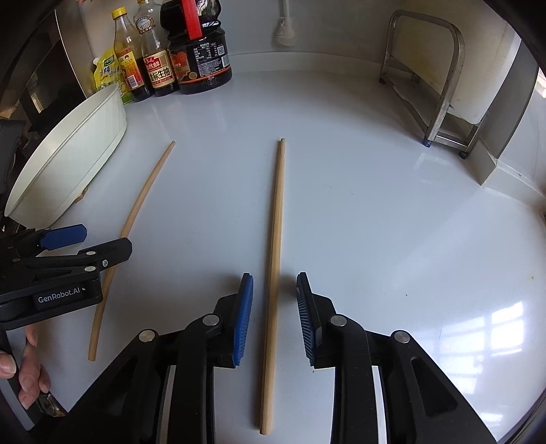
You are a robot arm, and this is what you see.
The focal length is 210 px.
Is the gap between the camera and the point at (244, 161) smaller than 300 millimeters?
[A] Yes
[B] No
[A] Yes
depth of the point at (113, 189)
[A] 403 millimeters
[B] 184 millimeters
[B] 184 millimeters
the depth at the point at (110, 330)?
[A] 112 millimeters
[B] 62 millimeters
[A] 112 millimeters
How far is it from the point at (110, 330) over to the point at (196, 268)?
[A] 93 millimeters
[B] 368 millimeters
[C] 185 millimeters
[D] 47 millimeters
[A] 93 millimeters
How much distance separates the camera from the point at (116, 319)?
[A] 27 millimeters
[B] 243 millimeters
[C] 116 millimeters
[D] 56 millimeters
[C] 116 millimeters
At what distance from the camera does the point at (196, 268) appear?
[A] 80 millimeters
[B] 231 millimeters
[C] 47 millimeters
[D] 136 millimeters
[D] 136 millimeters
